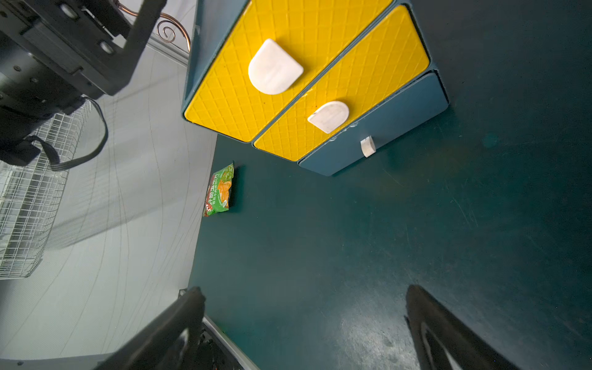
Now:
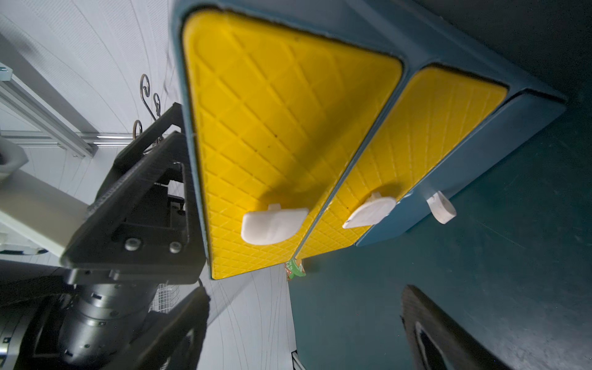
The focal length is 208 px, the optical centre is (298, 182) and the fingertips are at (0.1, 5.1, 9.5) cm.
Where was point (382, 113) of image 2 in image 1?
[374, 22]
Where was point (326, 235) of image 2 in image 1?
[288, 130]
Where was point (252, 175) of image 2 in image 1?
[288, 10]
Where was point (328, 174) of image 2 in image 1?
[325, 52]
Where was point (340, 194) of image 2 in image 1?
[320, 84]
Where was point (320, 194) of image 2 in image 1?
[311, 69]
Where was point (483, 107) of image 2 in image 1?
[416, 66]
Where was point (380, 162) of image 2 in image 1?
[354, 70]
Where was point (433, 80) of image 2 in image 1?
[403, 17]
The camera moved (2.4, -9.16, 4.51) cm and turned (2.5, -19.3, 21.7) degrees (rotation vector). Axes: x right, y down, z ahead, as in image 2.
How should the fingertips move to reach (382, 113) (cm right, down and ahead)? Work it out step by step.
In image 1: (374, 22)
Lens distortion: small
Corrected for the turn = (374, 22) rotated by (-2.5, 19.3, -21.7) degrees = (384, -17)
Shift in y = -17 - 113 = -130 px
Pixels from centre = -17 - 182 = -199 px
Depth = (focal length * move down - pixels from centre * move ahead) / shift = (208 * (-9.16) - (-199) * 4.51) / (-130) = (-1905.28 - (-897.49)) / (-130) = -1007.79 / (-130) = 7.8 cm
Right of the camera ~ 3.1 cm
Down from the camera ~ -2.4 cm
From the fingertips = (right, down, depth) - fingertips = (3.1, -2.4, 7.8) - (0.1, 5.1, 9.5) = (3.0, -7.5, -1.7) cm
Between the fingers? no
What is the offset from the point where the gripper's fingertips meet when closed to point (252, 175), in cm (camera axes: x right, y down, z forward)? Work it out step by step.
In image 1: (288, 10)
Lens distortion: small, but non-square pixels can throw off triangulation
Estimated depth ~ 9.2 cm
Right of the camera = (x - centre x) * depth / focal length = (252 - 298) * 9.2 / 208 = -2.0 cm
Down from the camera = (y - centre y) * depth / focal length = (175 - 182) * 9.2 / 208 = -0.3 cm
From the fingertips = (right, down, depth) - fingertips = (-2.0, -0.3, 9.2) - (0.1, 5.1, 9.5) = (-2.1, -5.4, -0.3) cm
Between the fingers? no
